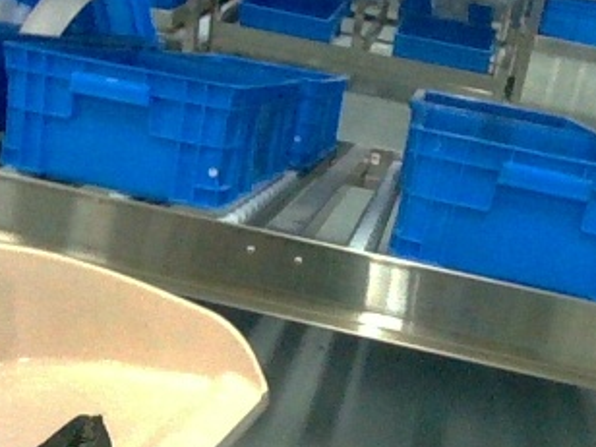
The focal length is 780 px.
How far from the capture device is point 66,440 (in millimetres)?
90

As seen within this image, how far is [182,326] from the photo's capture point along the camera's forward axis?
13.05 inches

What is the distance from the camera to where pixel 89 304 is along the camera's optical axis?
339 mm

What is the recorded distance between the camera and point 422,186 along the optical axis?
0.885m

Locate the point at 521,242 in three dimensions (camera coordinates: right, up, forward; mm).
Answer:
(258, -22, 875)

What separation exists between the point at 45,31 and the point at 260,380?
3.700 feet

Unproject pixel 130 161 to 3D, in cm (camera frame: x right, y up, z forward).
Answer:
(-20.8, 7.7, 98.0)

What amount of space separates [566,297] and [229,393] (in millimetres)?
603

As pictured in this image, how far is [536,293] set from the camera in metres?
0.821

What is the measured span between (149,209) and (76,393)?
1.883 feet

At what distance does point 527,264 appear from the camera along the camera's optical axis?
34.67 inches

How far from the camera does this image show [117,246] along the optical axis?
89.7cm

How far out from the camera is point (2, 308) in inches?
13.37

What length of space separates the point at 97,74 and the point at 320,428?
620 mm

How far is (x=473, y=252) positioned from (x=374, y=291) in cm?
13.2

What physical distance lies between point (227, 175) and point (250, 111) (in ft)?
0.341

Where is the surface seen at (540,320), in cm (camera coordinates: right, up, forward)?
(26.6, -10.6, 82.6)

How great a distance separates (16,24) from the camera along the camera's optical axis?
4.454 feet
